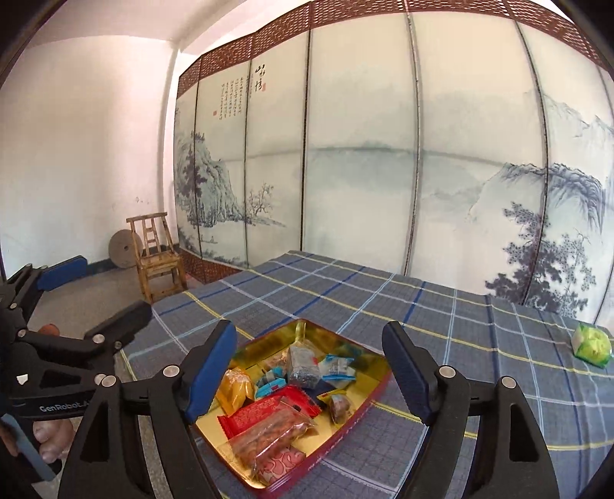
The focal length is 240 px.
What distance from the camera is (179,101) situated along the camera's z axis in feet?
4.926

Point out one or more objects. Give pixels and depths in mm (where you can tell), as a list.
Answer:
- gold-lined tin [378,378]
- green packet [592,344]
- orange-yellow pouch [235,388]: 246 mm
- red packet [265,413]: 227 mm
- grey-speckled clear pack [303,363]

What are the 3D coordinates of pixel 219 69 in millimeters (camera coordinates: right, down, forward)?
(-630, -1362, 1182)

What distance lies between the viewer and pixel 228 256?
1.582 meters

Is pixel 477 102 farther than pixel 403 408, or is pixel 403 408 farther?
pixel 477 102

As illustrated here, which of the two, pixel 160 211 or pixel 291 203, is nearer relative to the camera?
pixel 291 203

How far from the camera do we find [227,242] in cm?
155.4

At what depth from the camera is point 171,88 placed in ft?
7.014

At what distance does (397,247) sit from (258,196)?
80.9cm

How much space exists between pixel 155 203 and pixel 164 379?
10.587ft

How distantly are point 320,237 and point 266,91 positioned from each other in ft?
2.869

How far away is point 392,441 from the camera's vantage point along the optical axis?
0.673ft

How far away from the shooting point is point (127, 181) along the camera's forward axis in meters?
2.165

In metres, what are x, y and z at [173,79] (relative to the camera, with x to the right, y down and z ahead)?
(-1.831, -2.470, 2.114)

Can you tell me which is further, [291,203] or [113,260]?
[113,260]

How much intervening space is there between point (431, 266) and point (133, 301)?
86.35 inches

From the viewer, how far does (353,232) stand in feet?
3.092

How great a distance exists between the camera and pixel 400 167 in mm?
765
